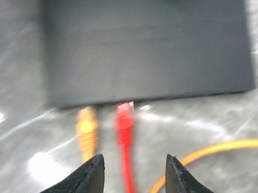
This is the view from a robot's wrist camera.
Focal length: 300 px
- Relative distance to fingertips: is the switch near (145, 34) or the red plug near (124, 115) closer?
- the red plug
